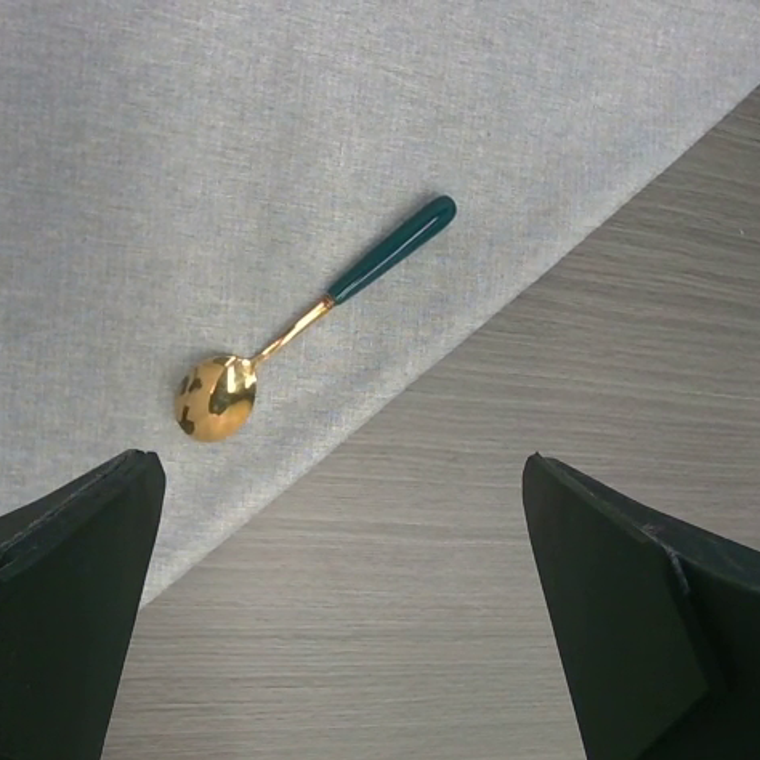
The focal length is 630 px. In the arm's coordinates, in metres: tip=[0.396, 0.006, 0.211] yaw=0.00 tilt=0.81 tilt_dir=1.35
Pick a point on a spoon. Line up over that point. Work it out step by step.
Spoon: at (220, 398)
Spot straight below the gripper: (262, 390)
Gap right in the image: about -0.023 m
Gap up in the image: about -0.001 m
Image right, in the arm's axes = (cos(yaw), sin(yaw)) = (cos(0.00), sin(0.00)) = (1.000, 0.000)
Image up, in the arm's axes = (-sin(yaw), cos(yaw)) = (0.000, 1.000)
Move = gap right * image right + gap up * image up = -0.023 * (1.000, 0.000) + (-0.001) * (0.000, 1.000) = (-0.023, -0.001) m
New position = tip + move = (0.396, 0.006) + (-0.023, -0.001) = (0.373, 0.005) m
Distance to move = sqrt((-0.023)^2 + (-0.001)^2) = 0.023 m
Lined up before moving (within 0.02 m)? 0.023 >= 0.02, so no
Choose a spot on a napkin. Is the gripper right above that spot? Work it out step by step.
Napkin: at (130, 177)
Spot straight below the gripper: (262, 390)
Gap right in the image: about -0.064 m
Gap up in the image: about 0.108 m
Image right, in the arm's axes = (cos(yaw), sin(yaw)) = (cos(0.00), sin(0.00)) = (1.000, 0.000)
Image up, in the arm's axes = (-sin(yaw), cos(yaw)) = (0.000, 1.000)
Move = gap right * image right + gap up * image up = -0.064 * (1.000, 0.000) + 0.108 * (0.000, 1.000) = (-0.064, 0.108) m
New position = tip + move = (0.396, 0.006) + (-0.064, 0.108) = (0.332, 0.114) m
Distance to move = sqrt((-0.064)^2 + 0.108^2) = 0.126 m
Lined up (within 0.02 m)? 0.126 >= 0.02, so no
